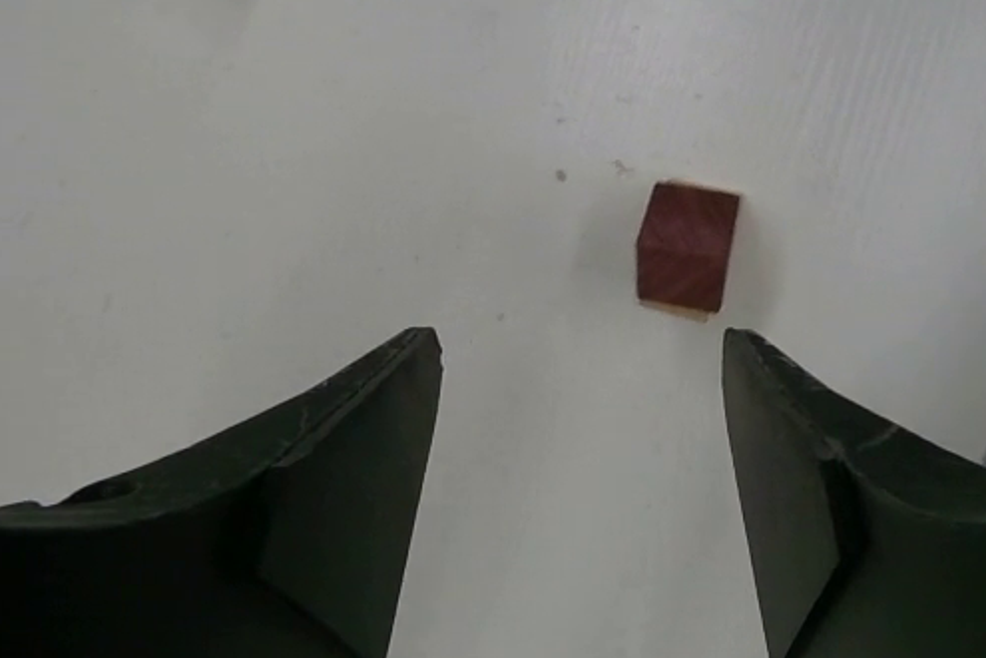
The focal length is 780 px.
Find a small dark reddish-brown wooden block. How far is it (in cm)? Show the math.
Position in the image: (690, 220)
Opposite edges: (673, 307), (695, 187)
Apparent size = sqrt((695 - 673)^2 + (307 - 187)^2) = 122 px
Actual size: about 4.1 cm
Depth = focal length * actual size / apparent size = 780 * 4.1 / 122 = 26.2 cm
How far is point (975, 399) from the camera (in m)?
0.320
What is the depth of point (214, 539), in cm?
6.7
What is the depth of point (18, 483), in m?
0.421
